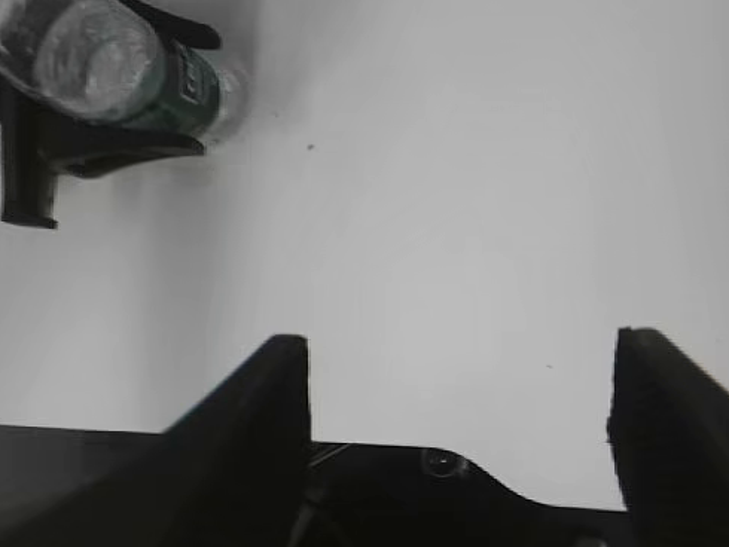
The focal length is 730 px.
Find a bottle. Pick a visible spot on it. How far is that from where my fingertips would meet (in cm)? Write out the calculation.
Where the fingertips would meet: pixel (462, 385), depth ≈ 12.1 cm
Bottle: pixel (67, 43), depth ≈ 31.6 cm
Ahead = object depth − fingertip depth = 31.6 − 12.1 = 19.5 cm
Right of the fingertips ≈ -17.1 cm
Down from the fingertips ≈ -10.6 cm
Total distance = √(ahead² + right² + down²) = √(19.5² + (-17.1)² + (-10.6)²) = 28.0 cm
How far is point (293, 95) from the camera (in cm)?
42.5
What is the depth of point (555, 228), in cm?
37.8
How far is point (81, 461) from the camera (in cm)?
45.6
